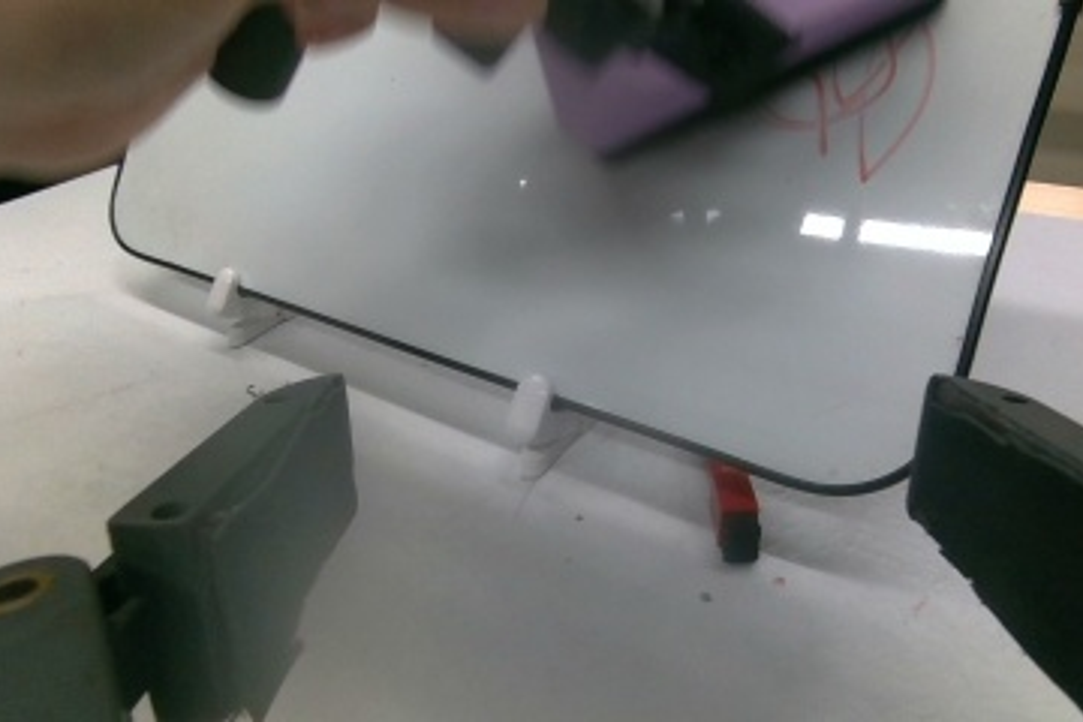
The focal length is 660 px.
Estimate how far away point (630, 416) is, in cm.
20.2
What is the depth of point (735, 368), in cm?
19.0
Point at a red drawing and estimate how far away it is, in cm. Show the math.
Position in the image: (849, 97)
Opposite edges: (843, 67), (909, 133)
Apparent size = √((909 - 843)² + (133 - 67)²) = 93 px
Physical size ≈ 2.7 cm
Depth = focal length × physical size / apparent size = 660 × 2.7 / 93 = 19.2 cm
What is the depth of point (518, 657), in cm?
17.2
